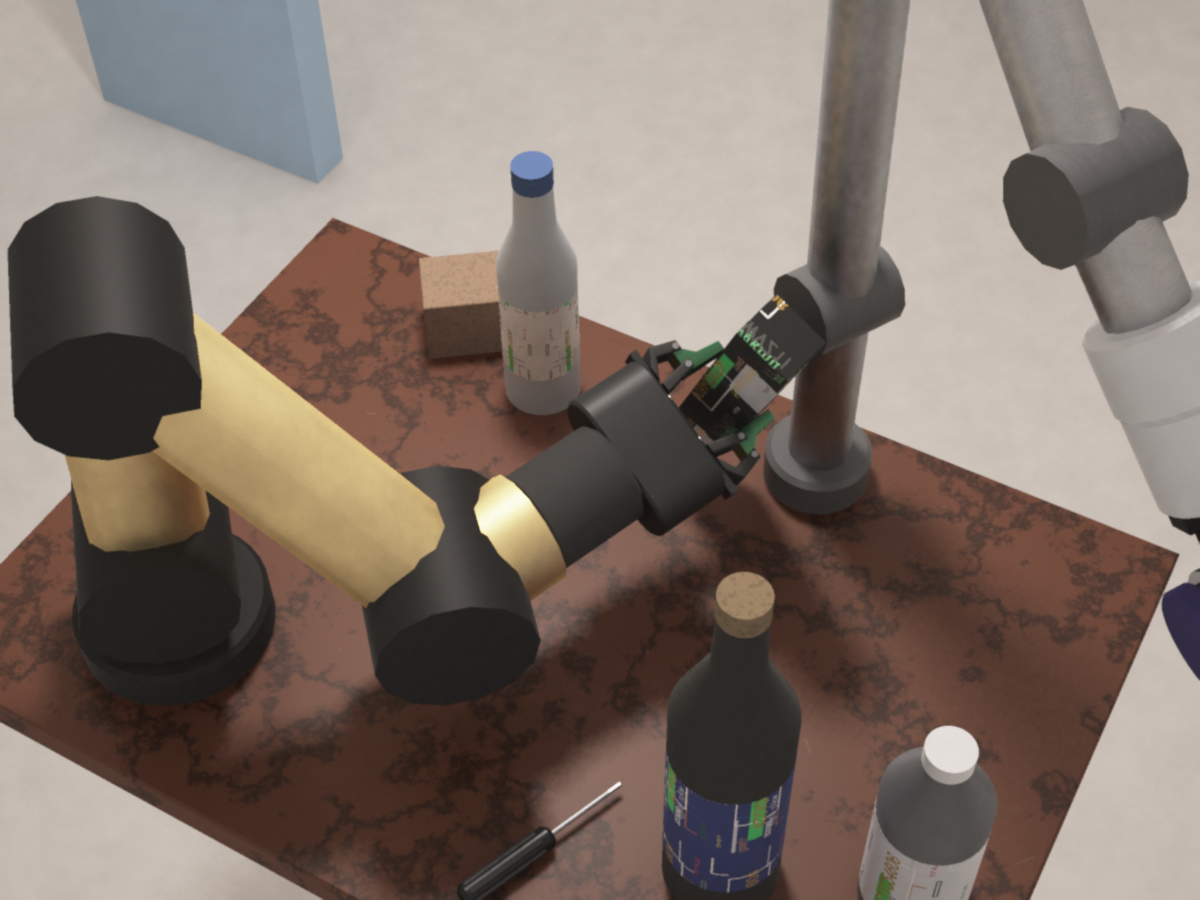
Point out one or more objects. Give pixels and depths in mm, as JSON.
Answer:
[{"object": "bottle", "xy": [929, 822], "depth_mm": 1004}]

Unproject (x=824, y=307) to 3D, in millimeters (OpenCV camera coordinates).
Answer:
(148, -94, 1162)

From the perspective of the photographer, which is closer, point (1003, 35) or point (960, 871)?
point (1003, 35)

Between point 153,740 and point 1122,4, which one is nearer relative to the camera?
point 153,740

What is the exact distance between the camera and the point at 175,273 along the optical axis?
40.62 inches

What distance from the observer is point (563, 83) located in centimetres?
312.5

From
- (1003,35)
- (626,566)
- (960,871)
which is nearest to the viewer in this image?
(1003,35)

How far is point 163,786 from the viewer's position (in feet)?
3.877

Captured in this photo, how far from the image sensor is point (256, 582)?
4.087ft

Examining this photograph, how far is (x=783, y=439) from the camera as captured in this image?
4.350 feet

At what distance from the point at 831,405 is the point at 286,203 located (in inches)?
72.93

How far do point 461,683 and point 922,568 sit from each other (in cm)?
37.0

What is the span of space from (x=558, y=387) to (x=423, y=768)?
331 mm

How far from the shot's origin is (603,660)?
124.2 centimetres

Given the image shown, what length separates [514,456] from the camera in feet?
4.473

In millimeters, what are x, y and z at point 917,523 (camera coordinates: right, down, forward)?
(237, 55, 1318)

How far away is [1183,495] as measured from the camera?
0.895 metres

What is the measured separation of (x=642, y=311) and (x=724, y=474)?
1597 mm
